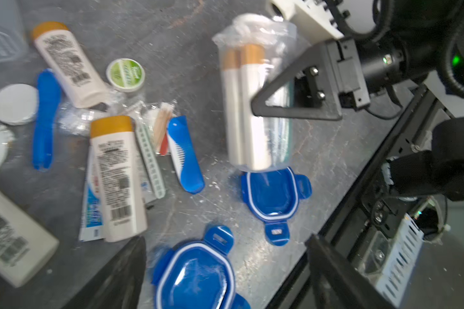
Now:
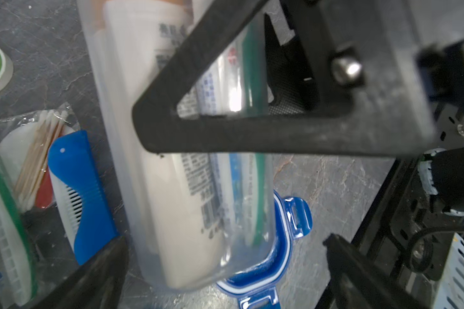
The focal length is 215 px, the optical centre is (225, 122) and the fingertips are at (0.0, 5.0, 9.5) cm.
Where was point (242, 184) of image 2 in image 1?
[282, 134]
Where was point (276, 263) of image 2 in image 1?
[289, 206]
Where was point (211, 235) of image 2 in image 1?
[268, 153]
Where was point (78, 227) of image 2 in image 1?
[182, 167]
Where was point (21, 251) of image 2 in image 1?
[159, 171]
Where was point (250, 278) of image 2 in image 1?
[272, 212]
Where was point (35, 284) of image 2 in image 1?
[166, 189]
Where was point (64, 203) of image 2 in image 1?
[175, 152]
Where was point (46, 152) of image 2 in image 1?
[165, 124]
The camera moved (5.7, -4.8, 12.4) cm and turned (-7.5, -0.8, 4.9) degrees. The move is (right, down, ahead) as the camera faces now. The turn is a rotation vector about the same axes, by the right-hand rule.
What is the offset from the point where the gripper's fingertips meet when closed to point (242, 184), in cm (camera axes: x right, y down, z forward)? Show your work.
In image 1: (282, 134)
Lens distortion: small
Corrected for the turn = (282, 134) rotated by (7.5, 0.8, -4.9) degrees = (285, 101)
Disparity in y = 101 - 184 = -83 px
Pixels from centre = 101 - 122 = -21 px
Depth = (focal length * move down - pixels from centre * move ahead) / disparity = (215 * (-4.8) - (-21) * 12.4) / (-83) = (-1032 - (-260.4)) / (-83) = -771.6 / (-83) = 9.3 cm
Right of the camera ≈ 0.7 cm
Down from the camera ≈ 2.5 cm
From the fingertips = (right, down, depth) - fingertips = (0.7, 2.5, 9.3) - (0.0, 5.0, 9.5) = (0.7, -2.5, -0.2) cm
Between the fingers? no
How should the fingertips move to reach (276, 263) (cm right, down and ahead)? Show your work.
In image 1: (289, 206)
Lens distortion: small
Corrected for the turn = (289, 206) rotated by (7.5, 0.8, -4.9) degrees = (295, 170)
Disparity in y = 170 - 263 = -93 px
Pixels from centre = 170 - 122 = 48 px
Depth = (focal length * move down - pixels from centre * move ahead) / disparity = (215 * (-4.8) - 48 * 12.4) / (-93) = (-1032 - 595.2) / (-93) = -1627.2 / (-93) = 17.5 cm
Right of the camera ≈ 4.2 cm
Down from the camera ≈ 10.8 cm
From the fingertips = (right, down, depth) - fingertips = (4.2, 10.8, 17.5) - (0.0, 5.0, 9.5) = (4.2, 5.8, 8.0) cm
Between the fingers? no
